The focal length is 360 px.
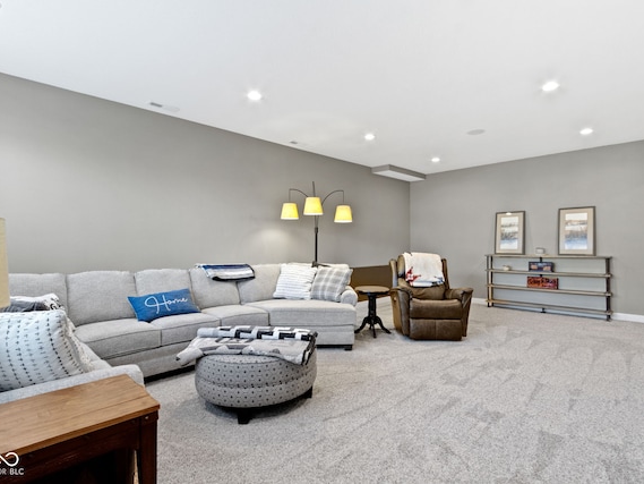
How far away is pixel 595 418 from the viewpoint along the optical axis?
225 cm

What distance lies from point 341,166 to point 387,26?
3700 millimetres

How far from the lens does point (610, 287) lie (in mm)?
5198

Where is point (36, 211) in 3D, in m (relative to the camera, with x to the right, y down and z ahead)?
(-2.58, -0.28, 3.35)

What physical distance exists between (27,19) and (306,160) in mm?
3568

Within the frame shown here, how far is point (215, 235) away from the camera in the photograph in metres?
4.54

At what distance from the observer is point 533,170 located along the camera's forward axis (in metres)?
5.91

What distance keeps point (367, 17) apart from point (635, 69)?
7.78 ft

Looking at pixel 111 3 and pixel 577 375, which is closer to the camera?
pixel 111 3

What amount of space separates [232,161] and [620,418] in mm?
4491

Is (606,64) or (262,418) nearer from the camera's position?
(262,418)

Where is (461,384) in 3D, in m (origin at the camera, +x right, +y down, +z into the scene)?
(1.10, 1.13, 2.81)

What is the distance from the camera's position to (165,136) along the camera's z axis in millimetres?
4121

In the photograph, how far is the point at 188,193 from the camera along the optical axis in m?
4.29

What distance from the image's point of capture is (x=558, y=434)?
2073 mm

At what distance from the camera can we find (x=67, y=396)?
1.29 m

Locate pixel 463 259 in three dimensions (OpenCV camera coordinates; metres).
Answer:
(2.70, 0.32, 6.76)

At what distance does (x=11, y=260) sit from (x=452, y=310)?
4282 mm

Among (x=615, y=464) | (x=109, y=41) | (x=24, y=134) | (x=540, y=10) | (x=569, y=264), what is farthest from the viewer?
(x=569, y=264)

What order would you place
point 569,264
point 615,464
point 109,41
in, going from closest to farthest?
1. point 615,464
2. point 109,41
3. point 569,264

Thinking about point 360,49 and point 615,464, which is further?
point 360,49

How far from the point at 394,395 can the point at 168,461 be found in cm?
153

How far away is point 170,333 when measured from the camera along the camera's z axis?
9.96 feet
